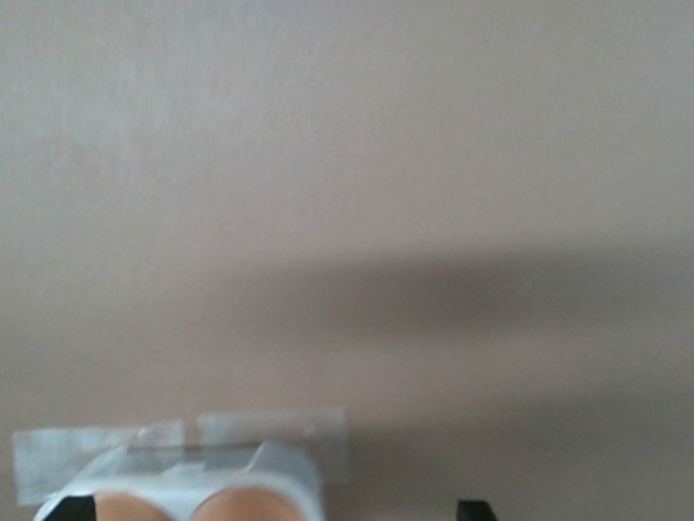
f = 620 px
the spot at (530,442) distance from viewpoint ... 24.0 cm.
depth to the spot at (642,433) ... 24.1 cm.
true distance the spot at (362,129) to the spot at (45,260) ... 12.8 cm.
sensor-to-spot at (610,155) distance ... 22.9 cm.
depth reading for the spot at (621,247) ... 23.2 cm.
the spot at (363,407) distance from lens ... 23.6 cm.
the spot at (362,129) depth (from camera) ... 22.5 cm.
